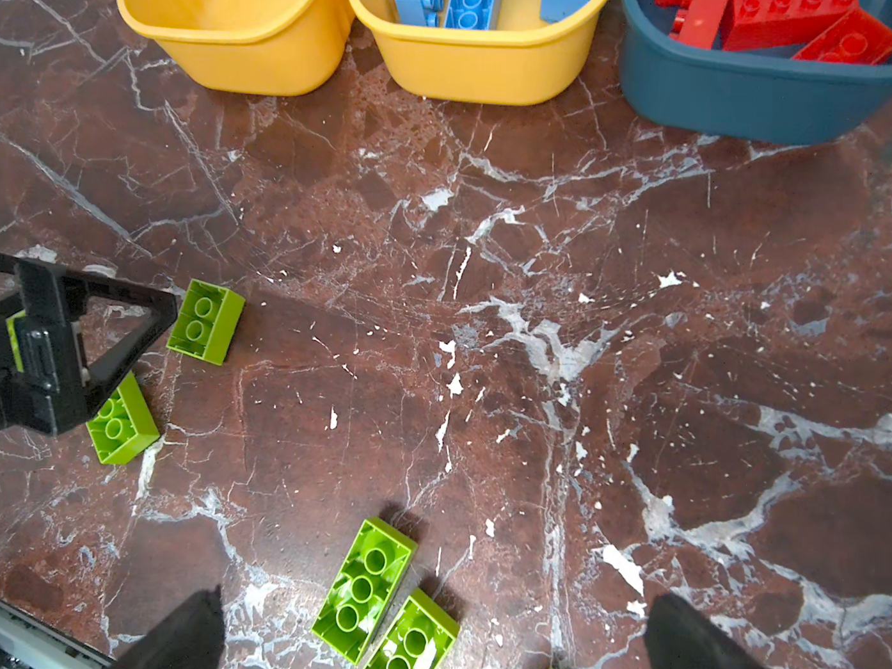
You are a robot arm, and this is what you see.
[request] Trimming a strip off just one side edge, which side, right or left, would you crop to cut out the red lego located at x=860, y=41 but keep the small green brick located at x=203, y=329?
[reply] Right.
[request] Passing an item from the spot of the small green brick located at x=203, y=329 to the spot of the red lego located at x=860, y=41, which image direction does it move: left or right?
[reply] Right.
[request] In which direction, right or left, would the yellow tub located at x=254, y=36 travel across the frame if it were brought toward the middle?
[reply] Right.
